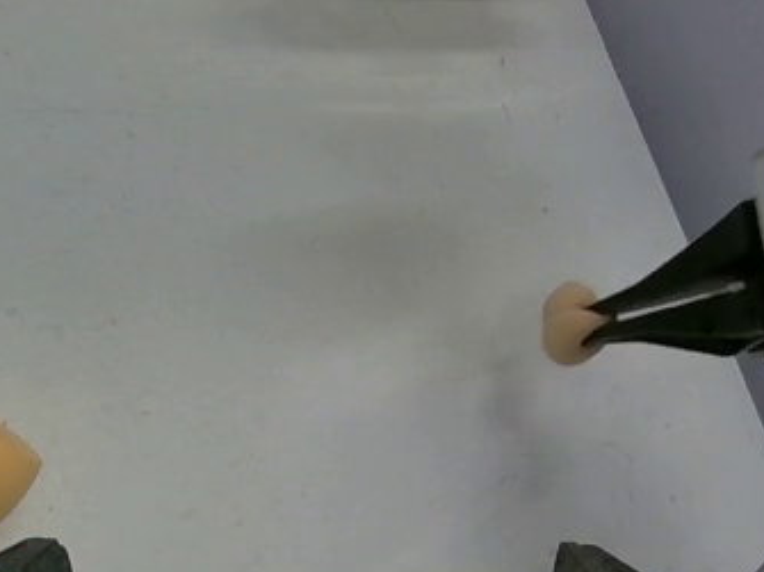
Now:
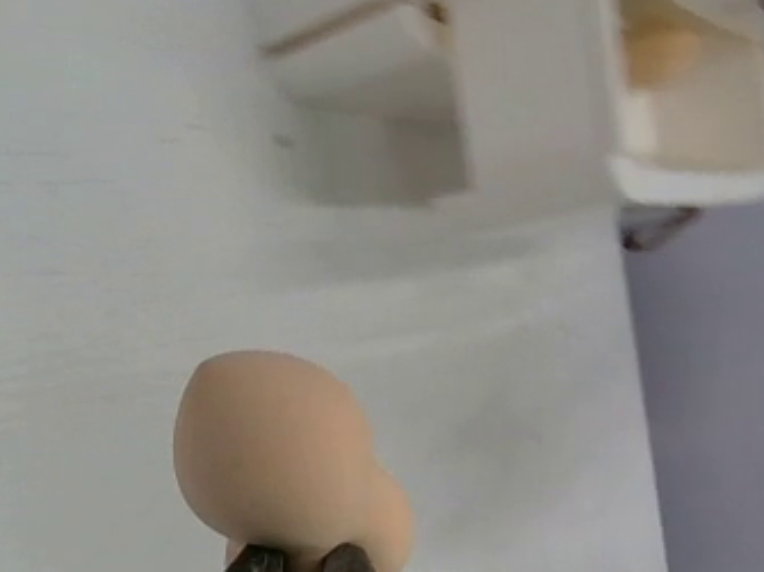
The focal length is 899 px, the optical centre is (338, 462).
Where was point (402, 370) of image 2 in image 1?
[376, 128]
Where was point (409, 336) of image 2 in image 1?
[378, 100]
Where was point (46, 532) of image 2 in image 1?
[30, 212]
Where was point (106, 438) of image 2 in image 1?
[76, 144]
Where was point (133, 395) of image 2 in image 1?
[97, 113]
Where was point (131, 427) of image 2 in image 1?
[99, 139]
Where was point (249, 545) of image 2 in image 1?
on the gripper
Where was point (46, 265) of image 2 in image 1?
out of view
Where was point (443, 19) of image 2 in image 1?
out of view
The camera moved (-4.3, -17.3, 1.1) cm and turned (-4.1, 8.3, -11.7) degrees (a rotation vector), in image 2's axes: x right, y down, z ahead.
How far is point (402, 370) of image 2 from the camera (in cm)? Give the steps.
Same point in image 1: (376, 128)
Lens distortion: small
With the camera's turn undone = (376, 128) rotated by (4.1, -8.3, 11.7) degrees = (321, 55)
Disparity in y = 55 − 370 = -315 px
Pixels from centre = 55 − 462 = -407 px
Depth = (focal length × move down − pixels from centre × move ahead) ÷ disparity = (899 × (-17.3) − (-407) × 1.1) ÷ (-315) = (-15552.7 − (-447.7)) ÷ (-315) = -15105 ÷ (-315) = 48.0 cm
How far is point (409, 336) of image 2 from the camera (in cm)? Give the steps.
Same point in image 1: (378, 100)
Lens distortion: small
With the camera's turn undone = (378, 100) rotated by (4.1, -8.3, 11.7) degrees = (329, 27)
Disparity in y = 27 − 336 = -309 px
Pixels from centre = 27 − 462 = -435 px
Depth = (focal length × move down − pixels from centre × move ahead) ÷ disparity = (899 × (-17.3) − (-435) × 1.1) ÷ (-309) = (-15552.7 − (-478.5)) ÷ (-309) = -15074.2 ÷ (-309) = 48.8 cm
